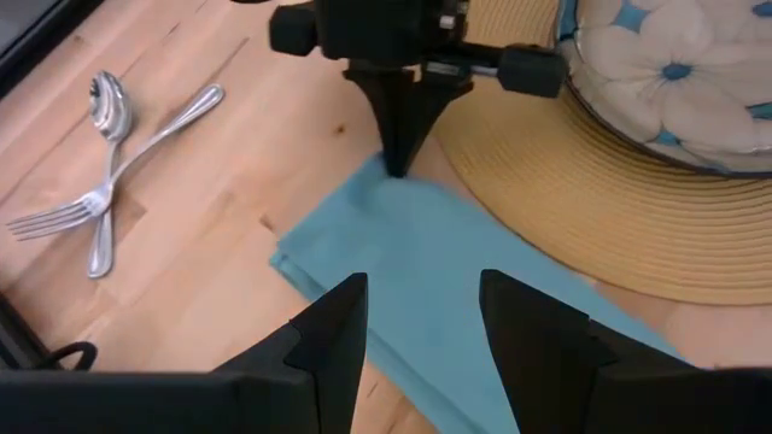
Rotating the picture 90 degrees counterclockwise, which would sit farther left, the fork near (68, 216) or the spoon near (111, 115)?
The spoon
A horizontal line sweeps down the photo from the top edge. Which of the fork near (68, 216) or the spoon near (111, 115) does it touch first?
The spoon
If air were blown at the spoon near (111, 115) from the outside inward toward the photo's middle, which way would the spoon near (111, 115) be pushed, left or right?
Right
